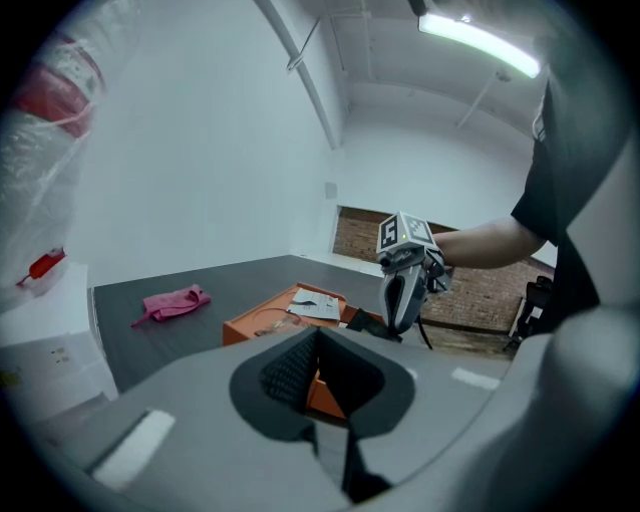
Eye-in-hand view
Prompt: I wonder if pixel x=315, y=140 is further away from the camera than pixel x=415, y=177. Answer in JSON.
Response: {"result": false}

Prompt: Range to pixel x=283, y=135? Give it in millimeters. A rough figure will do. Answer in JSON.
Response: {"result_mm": 744}

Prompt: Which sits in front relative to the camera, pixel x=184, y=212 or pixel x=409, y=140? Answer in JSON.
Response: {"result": "pixel x=184, y=212"}

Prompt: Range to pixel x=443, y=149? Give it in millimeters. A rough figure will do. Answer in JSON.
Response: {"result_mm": 1322}

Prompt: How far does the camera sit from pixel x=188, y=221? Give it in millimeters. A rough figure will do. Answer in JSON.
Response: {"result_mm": 419}

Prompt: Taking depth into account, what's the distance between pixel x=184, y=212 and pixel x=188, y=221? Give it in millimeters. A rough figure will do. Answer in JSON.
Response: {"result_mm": 36}

